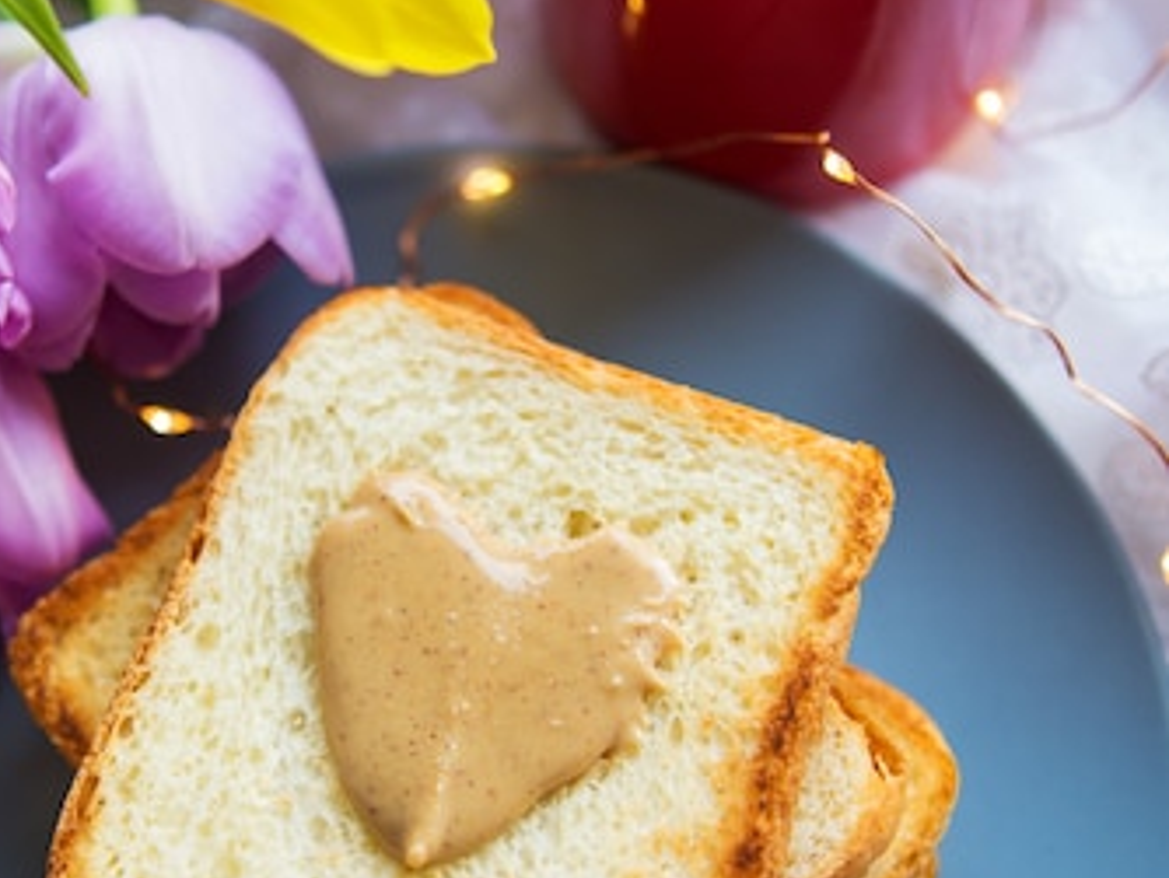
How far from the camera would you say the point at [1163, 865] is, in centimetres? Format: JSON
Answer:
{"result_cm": 52.3}
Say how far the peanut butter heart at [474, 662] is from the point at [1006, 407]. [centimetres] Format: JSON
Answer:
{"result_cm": 10.0}
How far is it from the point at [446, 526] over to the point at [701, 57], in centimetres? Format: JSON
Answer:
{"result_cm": 8.2}
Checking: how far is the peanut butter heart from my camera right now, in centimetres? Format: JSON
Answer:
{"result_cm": 48.8}
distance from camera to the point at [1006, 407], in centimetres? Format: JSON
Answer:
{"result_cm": 53.9}
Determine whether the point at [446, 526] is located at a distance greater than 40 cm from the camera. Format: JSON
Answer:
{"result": true}
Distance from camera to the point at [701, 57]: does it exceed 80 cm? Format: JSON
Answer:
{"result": false}
